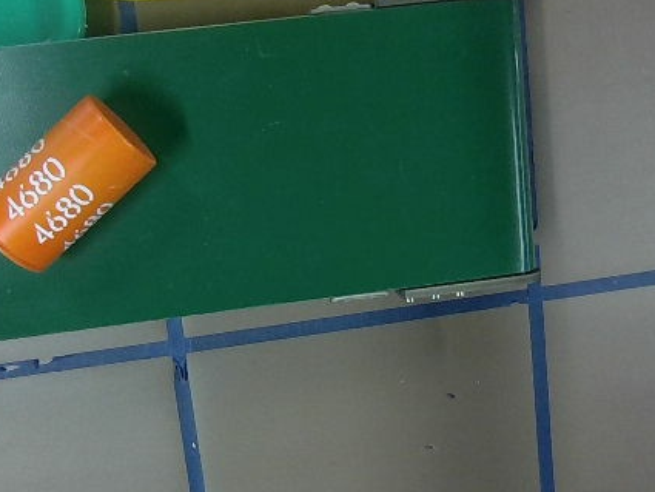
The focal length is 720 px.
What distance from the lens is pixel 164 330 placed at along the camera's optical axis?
451mm

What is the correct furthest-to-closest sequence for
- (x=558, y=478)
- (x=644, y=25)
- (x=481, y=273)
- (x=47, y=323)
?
(x=558, y=478) > (x=644, y=25) > (x=481, y=273) > (x=47, y=323)

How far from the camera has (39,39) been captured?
0.42 m

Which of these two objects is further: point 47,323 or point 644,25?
point 644,25

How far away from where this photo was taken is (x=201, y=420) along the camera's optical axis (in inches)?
18.24

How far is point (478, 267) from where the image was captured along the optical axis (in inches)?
15.72

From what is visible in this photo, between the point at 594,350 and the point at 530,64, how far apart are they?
7.68 inches

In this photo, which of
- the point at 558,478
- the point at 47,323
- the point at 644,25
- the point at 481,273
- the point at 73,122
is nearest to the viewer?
the point at 73,122

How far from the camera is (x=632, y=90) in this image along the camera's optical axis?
467mm

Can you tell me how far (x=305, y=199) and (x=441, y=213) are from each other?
0.245 feet

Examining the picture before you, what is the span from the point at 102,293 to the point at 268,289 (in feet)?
0.29

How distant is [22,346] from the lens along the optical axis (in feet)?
1.45

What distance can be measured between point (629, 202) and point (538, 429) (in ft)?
0.54

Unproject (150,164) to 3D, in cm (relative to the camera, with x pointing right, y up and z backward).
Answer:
(-8.9, 4.1, -35.6)

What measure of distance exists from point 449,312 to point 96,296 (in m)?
0.23

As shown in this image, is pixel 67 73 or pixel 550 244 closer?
pixel 67 73

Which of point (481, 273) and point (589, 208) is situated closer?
point (481, 273)

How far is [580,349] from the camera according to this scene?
19.23 inches

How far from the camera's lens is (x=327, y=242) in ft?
1.27

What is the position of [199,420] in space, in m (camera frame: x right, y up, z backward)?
(-0.083, -0.114, -0.463)

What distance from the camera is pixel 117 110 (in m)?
0.37

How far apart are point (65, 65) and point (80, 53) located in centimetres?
1.0

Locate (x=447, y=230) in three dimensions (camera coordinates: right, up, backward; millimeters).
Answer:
(66, 8, -394)
